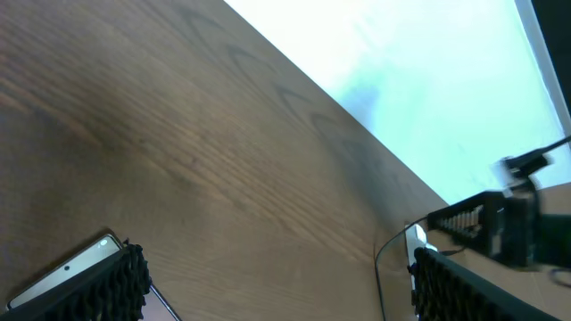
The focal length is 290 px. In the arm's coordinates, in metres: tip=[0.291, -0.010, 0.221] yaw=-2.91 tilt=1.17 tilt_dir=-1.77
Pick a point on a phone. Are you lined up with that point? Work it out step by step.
Phone: at (60, 273)
Spot straight below the gripper: (87, 302)
Gap right in the picture ≈ -0.027 m
Gap up in the picture ≈ 0.019 m
Picture right, in the arm's axes = (cos(yaw), sin(yaw)) = (cos(-2.91), sin(-2.91)) = (-0.973, -0.230)
Picture up, in the arm's axes = (-sin(yaw), cos(yaw)) = (0.230, -0.973)
Move = gap right · picture right + gap up · picture up = -0.027 · (-0.973, -0.230) + 0.019 · (0.230, -0.973) = (0.031, -0.012) m
Goal = tip + move = (0.291, -0.010) + (0.031, -0.012) = (0.322, -0.022) m
Distance to move = √(0.031² + (-0.012)²) = 0.033 m
Lined up (within 0.02 m)? 0.033 ≥ 0.02, so no
